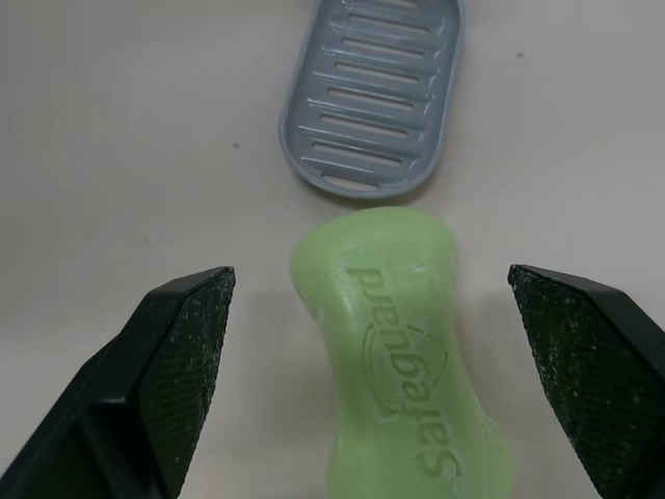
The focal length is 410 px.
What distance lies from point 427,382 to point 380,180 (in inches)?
2.67

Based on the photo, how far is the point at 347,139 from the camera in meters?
0.140

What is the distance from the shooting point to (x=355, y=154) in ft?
0.457

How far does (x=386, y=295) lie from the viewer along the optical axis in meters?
0.103

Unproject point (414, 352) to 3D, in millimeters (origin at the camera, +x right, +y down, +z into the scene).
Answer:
(19, 25, 99)

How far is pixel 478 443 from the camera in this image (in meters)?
0.095

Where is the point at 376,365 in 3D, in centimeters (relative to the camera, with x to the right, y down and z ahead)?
(1.0, 2.8, 9.9)

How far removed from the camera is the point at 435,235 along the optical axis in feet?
0.372

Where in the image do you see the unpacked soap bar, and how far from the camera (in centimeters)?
[400,343], 9.9 centimeters

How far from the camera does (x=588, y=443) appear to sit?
0.071m

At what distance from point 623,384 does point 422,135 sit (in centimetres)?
9.8

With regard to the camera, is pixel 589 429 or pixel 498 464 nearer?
pixel 589 429

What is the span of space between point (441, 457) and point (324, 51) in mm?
136

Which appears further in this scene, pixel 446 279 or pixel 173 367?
pixel 446 279

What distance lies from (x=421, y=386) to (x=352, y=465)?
0.084 feet

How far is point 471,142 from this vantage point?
0.143 meters

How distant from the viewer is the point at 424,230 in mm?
113

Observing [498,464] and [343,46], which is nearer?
[498,464]
